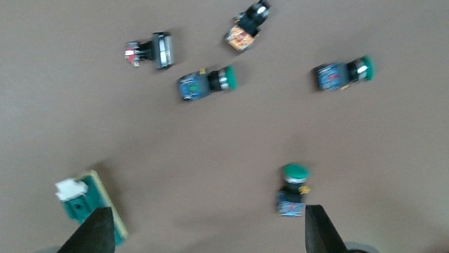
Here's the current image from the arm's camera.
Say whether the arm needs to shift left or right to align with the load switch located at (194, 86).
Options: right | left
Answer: left
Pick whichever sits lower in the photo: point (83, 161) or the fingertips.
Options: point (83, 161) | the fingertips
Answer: the fingertips
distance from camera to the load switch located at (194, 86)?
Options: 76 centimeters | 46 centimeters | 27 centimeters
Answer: 46 centimeters
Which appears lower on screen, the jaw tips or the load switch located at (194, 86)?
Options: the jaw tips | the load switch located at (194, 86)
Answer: the jaw tips
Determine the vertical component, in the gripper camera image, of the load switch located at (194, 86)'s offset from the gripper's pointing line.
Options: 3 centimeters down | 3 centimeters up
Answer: 3 centimeters up
